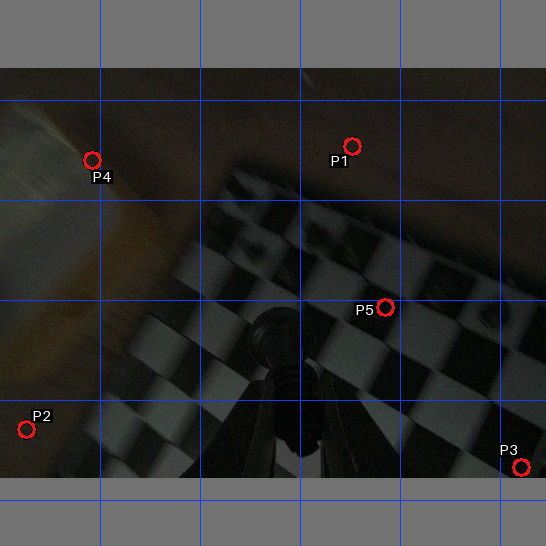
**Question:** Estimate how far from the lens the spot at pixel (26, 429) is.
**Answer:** 33.5 centimeters

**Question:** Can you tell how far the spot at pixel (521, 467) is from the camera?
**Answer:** 20.7 centimeters

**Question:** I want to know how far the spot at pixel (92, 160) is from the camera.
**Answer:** 33.9 centimeters

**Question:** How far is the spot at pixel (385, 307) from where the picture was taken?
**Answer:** 24.9 centimeters

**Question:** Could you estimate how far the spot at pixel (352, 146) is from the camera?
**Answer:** 30.4 centimeters

